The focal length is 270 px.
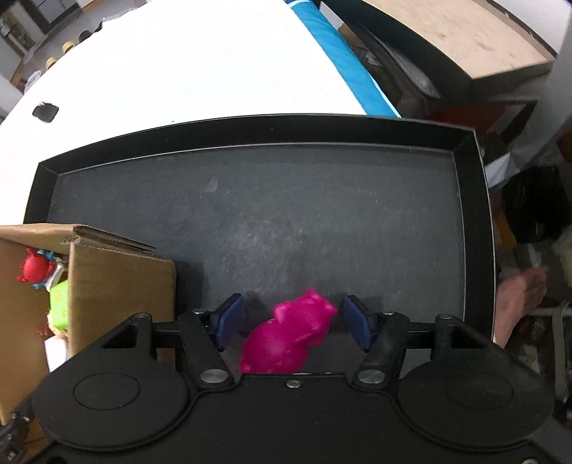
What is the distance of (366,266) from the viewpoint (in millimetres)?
175

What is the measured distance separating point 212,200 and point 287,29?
20.9cm

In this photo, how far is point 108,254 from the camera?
10.1 cm

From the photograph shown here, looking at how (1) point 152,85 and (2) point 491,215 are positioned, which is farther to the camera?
(1) point 152,85

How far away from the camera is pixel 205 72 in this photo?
22.8 cm

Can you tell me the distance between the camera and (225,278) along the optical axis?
0.591ft

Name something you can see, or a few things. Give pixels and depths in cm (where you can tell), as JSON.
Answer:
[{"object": "low wooden table", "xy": [482, 39]}, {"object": "tray", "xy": [286, 221], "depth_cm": 18.3}]

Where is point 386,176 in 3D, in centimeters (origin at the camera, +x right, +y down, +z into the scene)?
(6.8, -4.4, 18.3)

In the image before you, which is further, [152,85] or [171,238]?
[152,85]

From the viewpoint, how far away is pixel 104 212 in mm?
198

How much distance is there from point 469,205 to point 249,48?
0.839 feet

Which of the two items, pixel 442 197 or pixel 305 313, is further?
pixel 442 197

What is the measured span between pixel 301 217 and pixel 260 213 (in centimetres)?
2.9

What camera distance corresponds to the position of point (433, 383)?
0.050 metres

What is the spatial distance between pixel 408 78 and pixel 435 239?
196 millimetres

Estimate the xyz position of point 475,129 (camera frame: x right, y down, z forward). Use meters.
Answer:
(0.392, -0.233, 0.442)

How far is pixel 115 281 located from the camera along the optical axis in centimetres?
10.5

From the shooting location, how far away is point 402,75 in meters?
0.250
